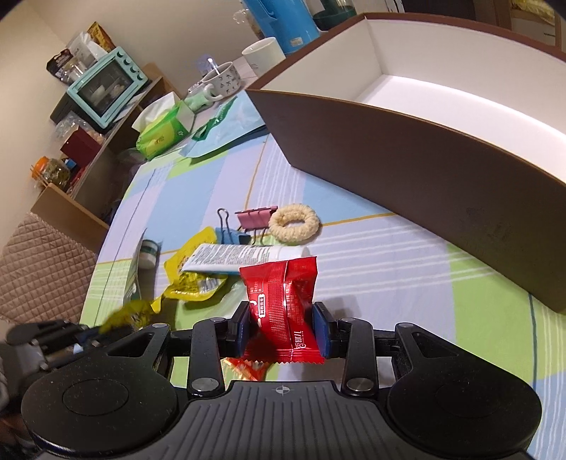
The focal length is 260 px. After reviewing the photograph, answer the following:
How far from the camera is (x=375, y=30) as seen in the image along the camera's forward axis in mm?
277

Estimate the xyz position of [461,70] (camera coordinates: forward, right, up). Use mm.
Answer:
(235, 241, 236)

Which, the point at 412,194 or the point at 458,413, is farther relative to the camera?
the point at 412,194

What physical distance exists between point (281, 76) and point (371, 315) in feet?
0.837

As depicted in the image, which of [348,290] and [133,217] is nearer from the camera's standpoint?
[348,290]

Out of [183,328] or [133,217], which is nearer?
[183,328]

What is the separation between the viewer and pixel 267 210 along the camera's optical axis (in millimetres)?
284

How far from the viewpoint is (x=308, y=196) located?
11.38 inches

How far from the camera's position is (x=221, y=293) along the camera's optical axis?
27.6 centimetres

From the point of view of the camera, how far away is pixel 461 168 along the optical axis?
0.126 m

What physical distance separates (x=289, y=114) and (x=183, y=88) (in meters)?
1.390

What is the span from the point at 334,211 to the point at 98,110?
1.231 meters

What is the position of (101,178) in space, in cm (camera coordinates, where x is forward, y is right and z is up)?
(114.8, -97.2, 35.8)

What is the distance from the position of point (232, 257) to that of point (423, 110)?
0.987 ft

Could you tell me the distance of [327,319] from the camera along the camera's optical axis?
107mm

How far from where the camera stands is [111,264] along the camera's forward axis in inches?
16.65

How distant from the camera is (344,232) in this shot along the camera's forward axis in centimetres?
24.9

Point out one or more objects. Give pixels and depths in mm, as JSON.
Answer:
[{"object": "red packet", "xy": [283, 311], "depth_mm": 129}, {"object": "brown box", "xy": [407, 170], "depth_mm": 169}]
